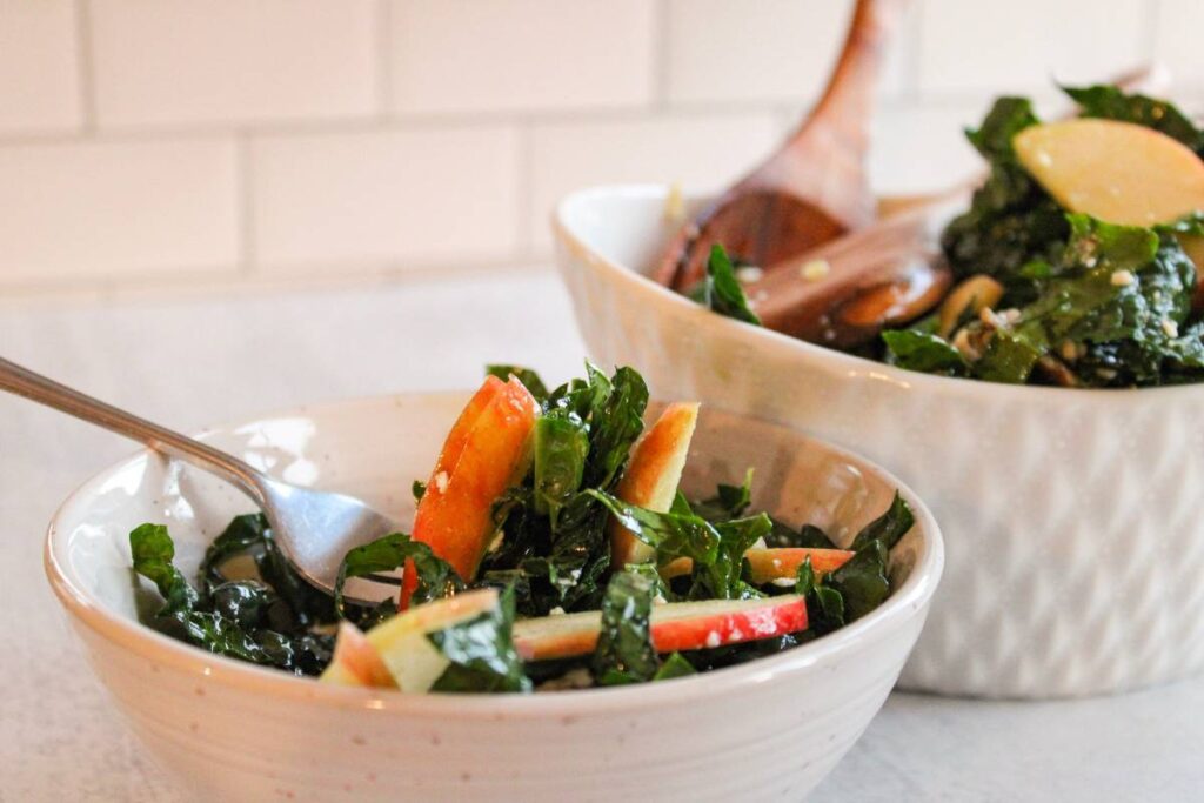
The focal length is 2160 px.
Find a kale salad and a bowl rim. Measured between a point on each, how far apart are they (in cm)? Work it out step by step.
Kale salad: pixel (534, 562), depth ~ 41.4 cm
Bowl rim: pixel (482, 704), depth ~ 34.7 cm
Difference in the image plane ~ 1.9 cm
Depth difference = 41.4 - 34.7 = 6.7 cm
Straight-line distance = sqrt(difference in the image plane**2 + depth difference**2) = sqrt(1.9**2 + 6.7**2) = 7.0 cm
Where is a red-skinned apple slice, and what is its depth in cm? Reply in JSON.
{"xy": [668, 626], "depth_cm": 38.7}
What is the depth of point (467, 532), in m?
0.421
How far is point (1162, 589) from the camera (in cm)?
45.5
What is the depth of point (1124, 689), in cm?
47.0
